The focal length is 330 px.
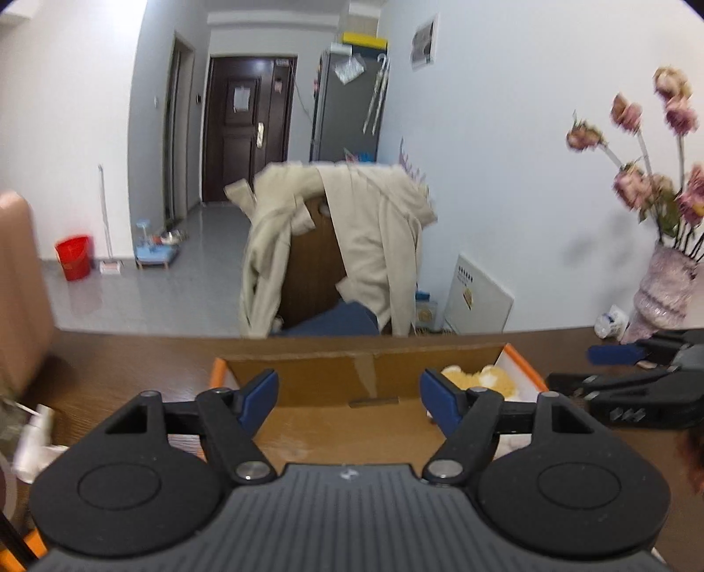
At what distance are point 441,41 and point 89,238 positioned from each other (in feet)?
9.434

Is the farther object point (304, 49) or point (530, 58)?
point (304, 49)

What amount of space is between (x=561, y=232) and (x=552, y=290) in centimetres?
17.7

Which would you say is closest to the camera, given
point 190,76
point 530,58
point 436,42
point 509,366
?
point 509,366

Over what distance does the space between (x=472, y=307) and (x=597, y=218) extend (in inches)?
27.17

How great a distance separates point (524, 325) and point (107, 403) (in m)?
1.113

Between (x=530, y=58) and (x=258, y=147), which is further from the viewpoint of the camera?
(x=258, y=147)

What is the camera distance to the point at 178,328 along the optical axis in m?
1.690

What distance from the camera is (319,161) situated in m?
2.650

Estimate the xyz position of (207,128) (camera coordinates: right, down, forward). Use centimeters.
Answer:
(-191.6, -221.4, 369.6)

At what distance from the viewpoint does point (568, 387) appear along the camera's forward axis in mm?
189

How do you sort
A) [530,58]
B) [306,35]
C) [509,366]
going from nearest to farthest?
[509,366] → [530,58] → [306,35]

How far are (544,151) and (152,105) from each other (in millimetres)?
2874

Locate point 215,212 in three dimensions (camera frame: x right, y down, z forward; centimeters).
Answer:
(-169.9, -102.0, 381.6)

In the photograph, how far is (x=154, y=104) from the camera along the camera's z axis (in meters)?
2.122

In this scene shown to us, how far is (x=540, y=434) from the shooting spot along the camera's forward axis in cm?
6.8

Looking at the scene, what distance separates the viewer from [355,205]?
0.902 m

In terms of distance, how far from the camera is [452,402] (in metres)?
0.104

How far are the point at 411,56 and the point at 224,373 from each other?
2.367 metres

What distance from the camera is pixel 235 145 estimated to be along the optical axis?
390.1 centimetres

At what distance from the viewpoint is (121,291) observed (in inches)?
75.27

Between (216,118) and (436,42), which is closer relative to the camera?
(436,42)

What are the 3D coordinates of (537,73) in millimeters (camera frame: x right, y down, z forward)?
(632, -747, 790)
